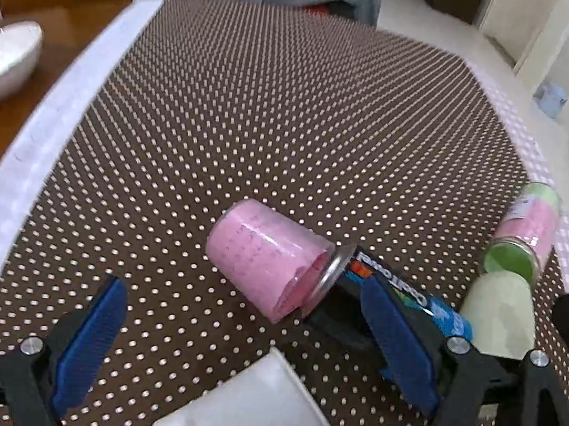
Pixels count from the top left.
Input: If the image were rotated 90 degrees clockwise, would the pink cup @ (x=266, y=255) be below or above the blue-labelled cup @ (x=408, y=286)?
Output: above
Input: If a robot cleared objects in order of distance from the camera, nearest first, would the pink cup @ (x=266, y=255) be cleared before the white paper cup @ (x=240, y=423)?
Output: no
Input: Sweeping your gaze down the frame from its upper edge, which would you notice first, the white paper cup @ (x=240, y=423) or the blue-labelled cup @ (x=408, y=286)?
Output: the blue-labelled cup
Input: Horizontally speaking, is the pink cup @ (x=266, y=255) between the blue-labelled cup @ (x=408, y=286) and the left edge of the image?
Output: yes
Input: Towing the white paper cup @ (x=240, y=423) and the pink cup @ (x=266, y=255) away from the lens together, is the white paper cup @ (x=240, y=423) the trailing one?
Output: yes
